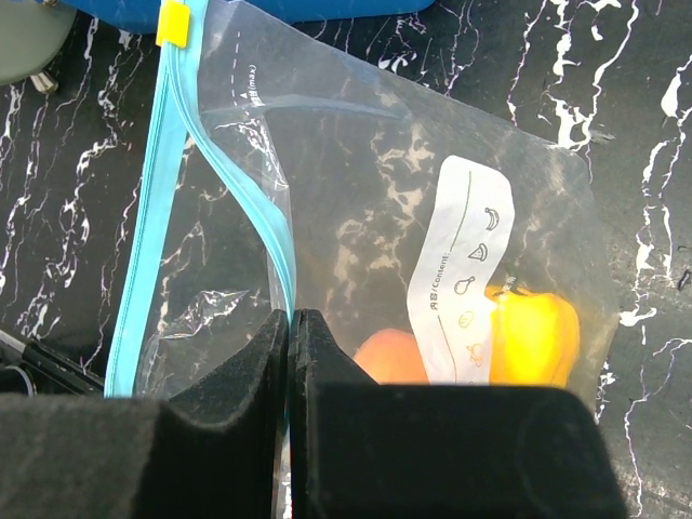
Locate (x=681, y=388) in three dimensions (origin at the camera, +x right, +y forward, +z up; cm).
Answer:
(19.8, 28.6, -7.6)

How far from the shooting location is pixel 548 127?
32.6 cm

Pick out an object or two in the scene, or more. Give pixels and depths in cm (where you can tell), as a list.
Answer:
- orange fruit (387, 356)
- yellow pepper (535, 336): 19.5 cm
- zip-top bag (345, 184)

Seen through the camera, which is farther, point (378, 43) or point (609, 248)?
point (378, 43)

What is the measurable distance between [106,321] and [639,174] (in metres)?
0.465

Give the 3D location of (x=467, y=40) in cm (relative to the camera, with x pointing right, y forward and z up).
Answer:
(8.9, 35.2, 16.2)

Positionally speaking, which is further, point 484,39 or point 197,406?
point 484,39

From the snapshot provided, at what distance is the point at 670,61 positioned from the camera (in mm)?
304

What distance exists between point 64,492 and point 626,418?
0.336 m

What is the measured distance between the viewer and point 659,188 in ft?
0.985

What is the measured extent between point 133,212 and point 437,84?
30.9 centimetres

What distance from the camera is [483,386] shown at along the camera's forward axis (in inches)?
1.36

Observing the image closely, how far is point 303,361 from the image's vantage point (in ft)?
0.327

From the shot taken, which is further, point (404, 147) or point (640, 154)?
point (640, 154)

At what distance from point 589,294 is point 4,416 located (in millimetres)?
330

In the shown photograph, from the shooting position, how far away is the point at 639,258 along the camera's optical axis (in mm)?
300

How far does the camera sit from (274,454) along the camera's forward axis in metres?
0.102

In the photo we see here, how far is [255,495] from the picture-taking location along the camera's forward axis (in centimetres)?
7.4
